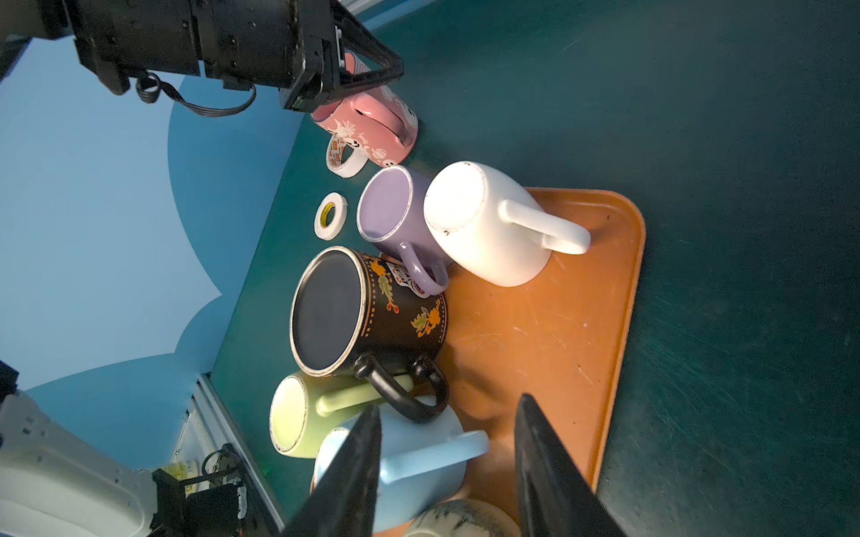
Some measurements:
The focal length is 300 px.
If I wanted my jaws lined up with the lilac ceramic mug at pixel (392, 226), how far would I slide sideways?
left 3.6 cm
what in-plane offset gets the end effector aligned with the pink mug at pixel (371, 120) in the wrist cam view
left 7.5 cm, up 5.7 cm
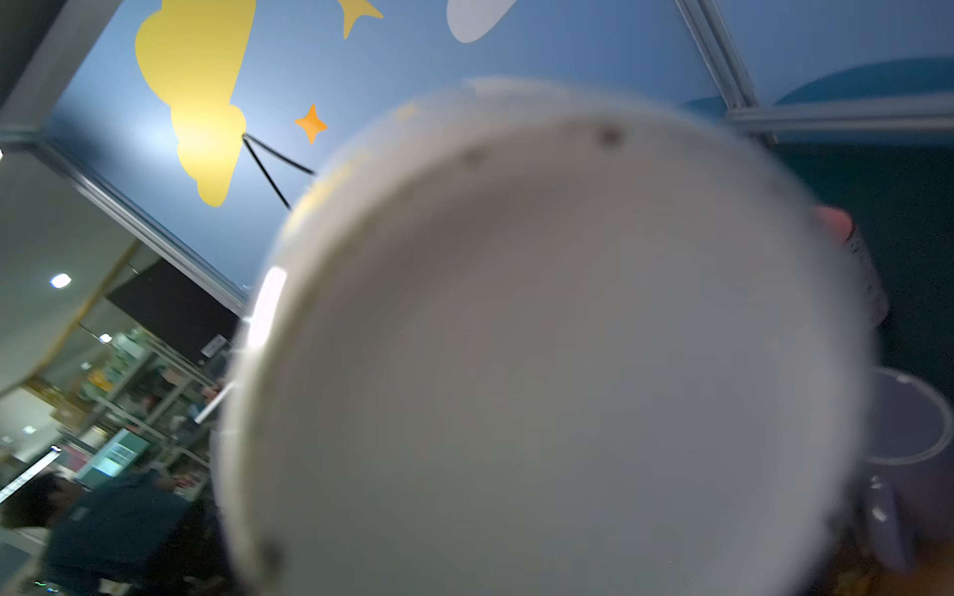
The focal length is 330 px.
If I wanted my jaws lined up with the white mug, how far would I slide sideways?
right 0.9 cm
